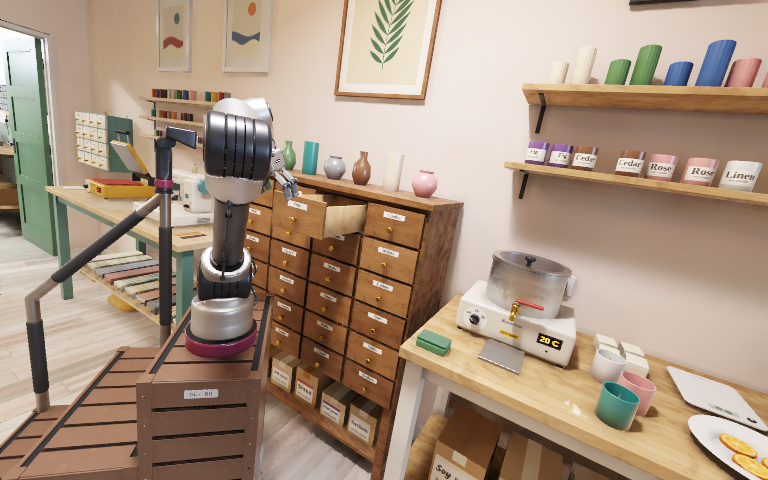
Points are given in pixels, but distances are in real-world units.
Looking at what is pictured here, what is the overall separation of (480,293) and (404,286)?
0.919 ft

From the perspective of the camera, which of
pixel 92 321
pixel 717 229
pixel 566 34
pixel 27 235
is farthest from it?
pixel 27 235

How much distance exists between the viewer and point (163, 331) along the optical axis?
3.711 feet

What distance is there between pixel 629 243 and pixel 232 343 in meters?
1.348

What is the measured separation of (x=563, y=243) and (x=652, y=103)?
0.531 m

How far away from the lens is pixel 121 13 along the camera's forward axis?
264.5 centimetres

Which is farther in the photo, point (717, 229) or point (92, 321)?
point (92, 321)

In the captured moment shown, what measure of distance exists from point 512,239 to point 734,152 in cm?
70.9

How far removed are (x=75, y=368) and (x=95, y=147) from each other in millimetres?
1934

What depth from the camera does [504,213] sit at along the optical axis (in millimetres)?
1356

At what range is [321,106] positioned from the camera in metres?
1.758

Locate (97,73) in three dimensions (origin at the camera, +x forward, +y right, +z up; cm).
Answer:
(297.9, -267.3, 155.3)

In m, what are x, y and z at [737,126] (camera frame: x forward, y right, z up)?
(0.987, 1.093, 0.351)

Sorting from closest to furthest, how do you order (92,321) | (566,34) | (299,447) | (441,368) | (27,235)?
1. (441,368)
2. (566,34)
3. (299,447)
4. (92,321)
5. (27,235)

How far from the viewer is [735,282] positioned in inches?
40.67

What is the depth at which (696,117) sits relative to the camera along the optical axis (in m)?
1.030

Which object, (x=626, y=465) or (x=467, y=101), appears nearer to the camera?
(x=626, y=465)

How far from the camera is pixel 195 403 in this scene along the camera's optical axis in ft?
2.459

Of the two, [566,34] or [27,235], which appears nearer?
[566,34]

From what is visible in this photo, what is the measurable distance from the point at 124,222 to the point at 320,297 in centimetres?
75.2

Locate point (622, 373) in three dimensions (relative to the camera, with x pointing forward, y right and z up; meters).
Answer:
(0.862, 0.644, -0.361)

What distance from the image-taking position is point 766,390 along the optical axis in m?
1.029

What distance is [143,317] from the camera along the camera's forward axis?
7.970ft
